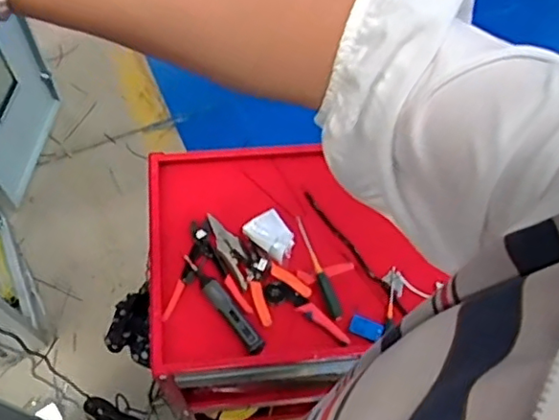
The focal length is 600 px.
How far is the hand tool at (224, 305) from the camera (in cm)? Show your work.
Edges: (186, 255), (261, 351)
Real span across the line of sight: about 20.8 cm
Apparent span = sqrt((261 - 186)^2 + (351 - 255)^2) = 122 px
Distance = focal length * real span / apparent span = 600 * 20.8 / 122 = 102.3 cm
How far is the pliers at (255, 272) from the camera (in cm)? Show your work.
Edges: (206, 219), (272, 321)
Real span across the line of sight: about 21.8 cm
Apparent span = sqrt((272 - 206)^2 + (321 - 219)^2) = 121 px
Distance = focal length * real span / apparent span = 600 * 21.8 / 121 = 108.1 cm
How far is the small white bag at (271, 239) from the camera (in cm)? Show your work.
Edges: (256, 216), (287, 259)
Real span across the line of sight: about 9.6 cm
Apparent span = sqrt((287 - 256)^2 + (259 - 216)^2) = 53 px
Distance = focal length * real span / apparent span = 600 * 9.6 / 53 = 108.7 cm
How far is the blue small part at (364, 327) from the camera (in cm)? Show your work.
Edges: (350, 321), (381, 335)
Real span across the line of sight: about 6.0 cm
Apparent span = sqrt((381 - 350)^2 + (335 - 321)^2) = 34 px
Distance = focal length * real span / apparent span = 600 * 6.0 / 34 = 105.9 cm
